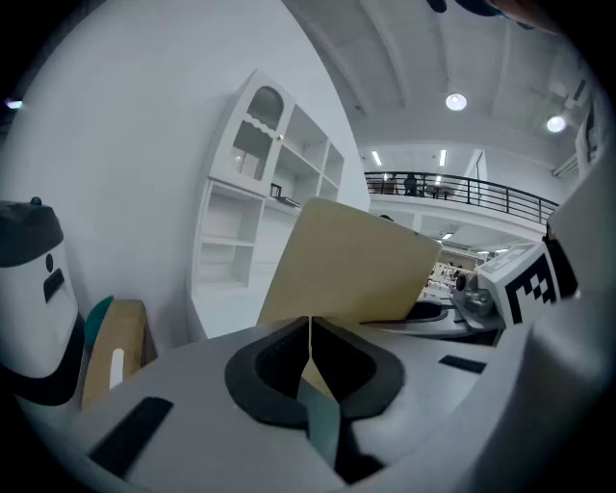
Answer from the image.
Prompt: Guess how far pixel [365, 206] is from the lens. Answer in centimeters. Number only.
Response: 241.2

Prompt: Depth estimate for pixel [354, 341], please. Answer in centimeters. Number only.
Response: 6.9

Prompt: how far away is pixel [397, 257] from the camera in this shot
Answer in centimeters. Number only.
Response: 11.6

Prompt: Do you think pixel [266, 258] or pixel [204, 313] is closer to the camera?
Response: pixel [204, 313]

